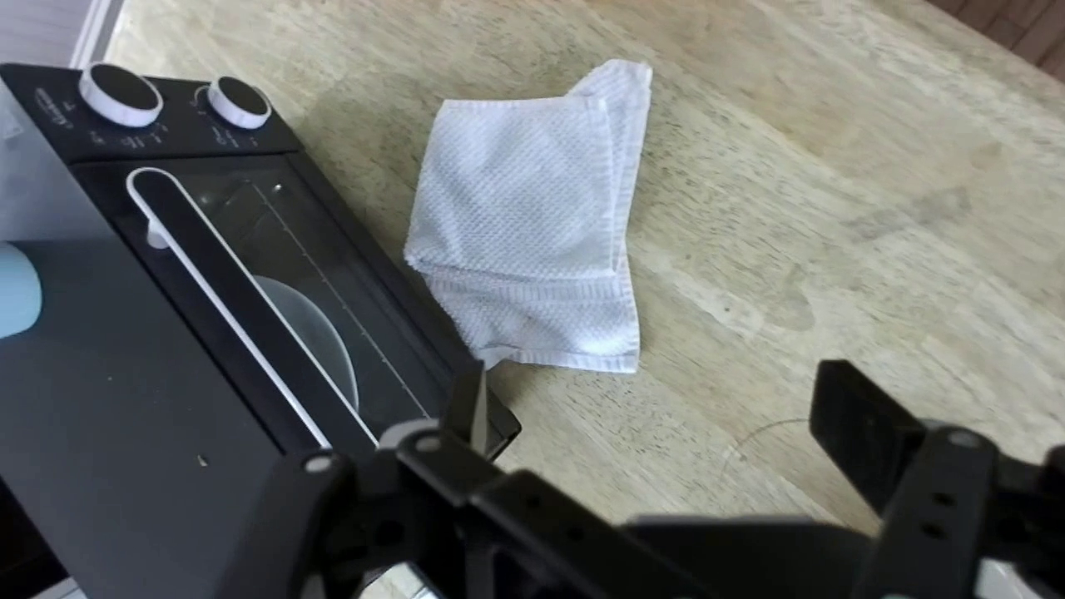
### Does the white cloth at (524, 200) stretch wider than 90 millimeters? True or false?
true

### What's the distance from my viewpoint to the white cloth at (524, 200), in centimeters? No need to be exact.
The camera is 45 centimeters from the white cloth at (524, 200).

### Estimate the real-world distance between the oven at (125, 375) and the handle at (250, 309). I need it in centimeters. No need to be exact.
Looks like 10 centimeters.

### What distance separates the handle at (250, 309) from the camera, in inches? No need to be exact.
That's 12 inches.

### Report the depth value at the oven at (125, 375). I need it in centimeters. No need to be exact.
The camera is 34 centimeters from the oven at (125, 375).

